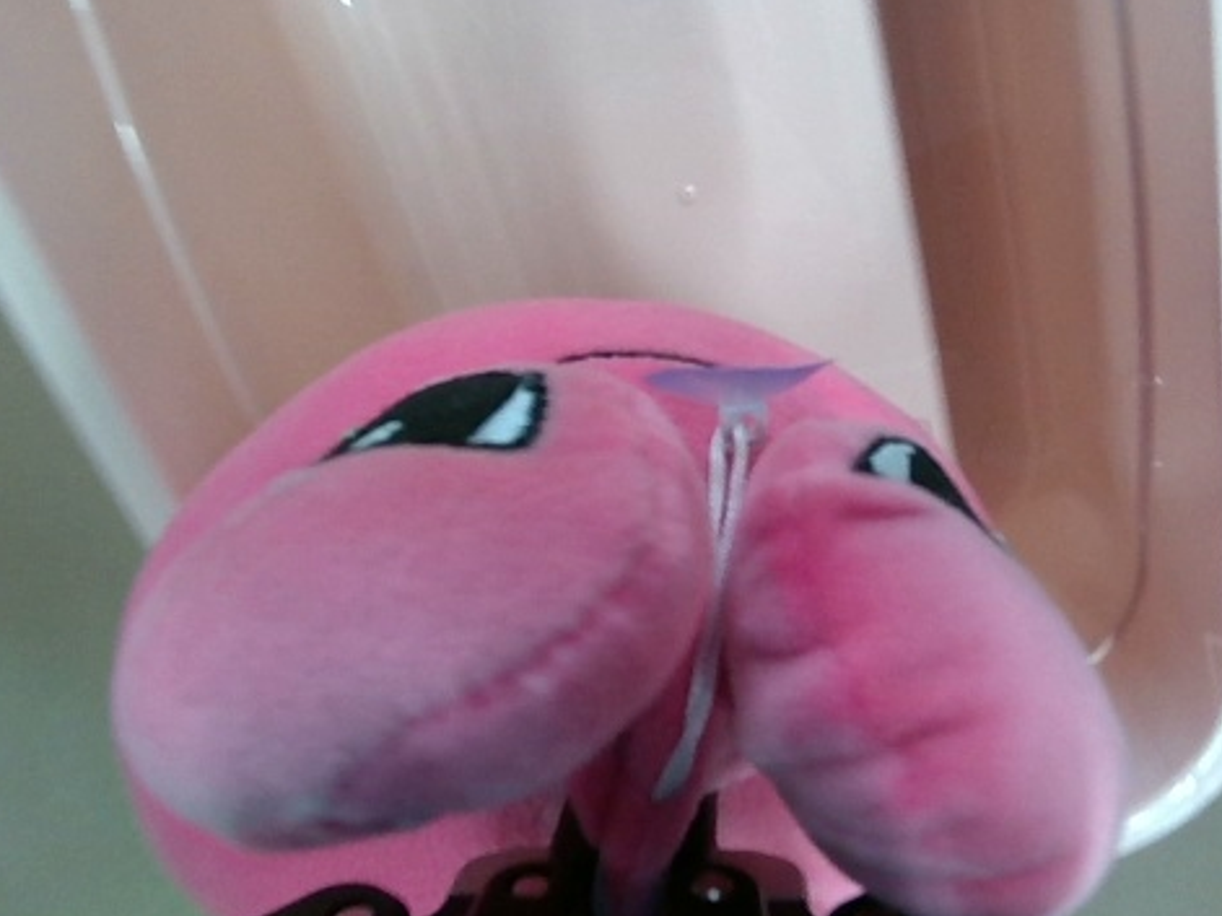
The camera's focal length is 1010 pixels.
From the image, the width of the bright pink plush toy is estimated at 3.8 inches.
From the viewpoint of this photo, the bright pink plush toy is 4.3 inches away.
